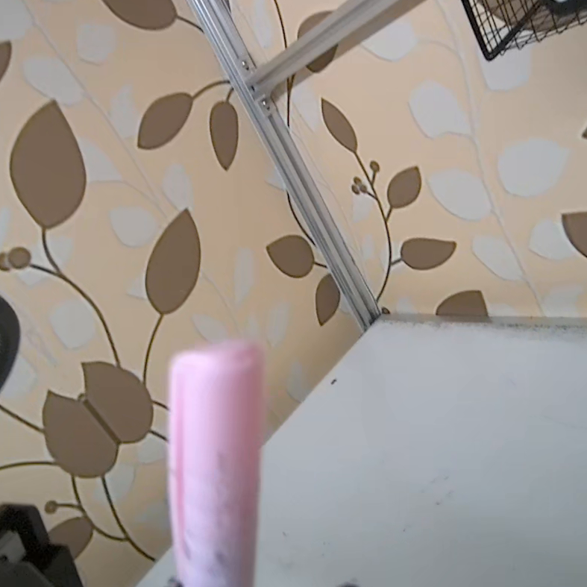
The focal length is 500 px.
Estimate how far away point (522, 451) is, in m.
0.501
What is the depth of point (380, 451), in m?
0.615
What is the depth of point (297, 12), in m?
0.669
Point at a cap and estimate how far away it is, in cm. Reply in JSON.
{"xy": [217, 486], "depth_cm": 7.6}
